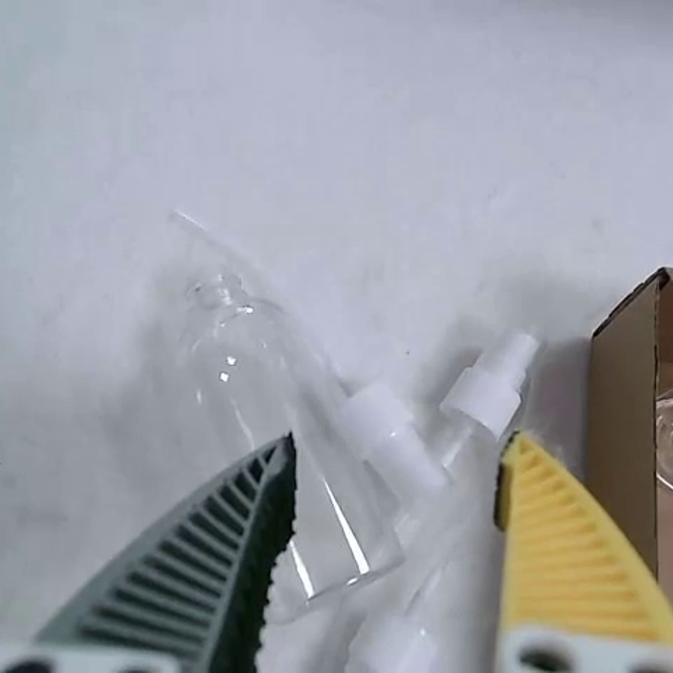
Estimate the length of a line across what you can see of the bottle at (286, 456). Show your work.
Physical size ~ 12.2 cm
Edges: (214, 277), (341, 590)
Apparent size = sqrt((341 - 214)**2 + (590 - 277)**2) = 338 px
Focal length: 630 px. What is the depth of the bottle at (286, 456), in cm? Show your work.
Distance from the camera = focal length * physical size / apparent size = 630 * 12.2 / 338 = 22.7 cm
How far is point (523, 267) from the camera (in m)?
0.262
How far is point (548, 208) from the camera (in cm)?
27.7
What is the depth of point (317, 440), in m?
0.220
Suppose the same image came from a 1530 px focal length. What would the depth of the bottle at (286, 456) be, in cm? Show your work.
Distance from the camera = focal length * physical size / apparent size = 1530 * 12.2 / 338 = 55.2 cm
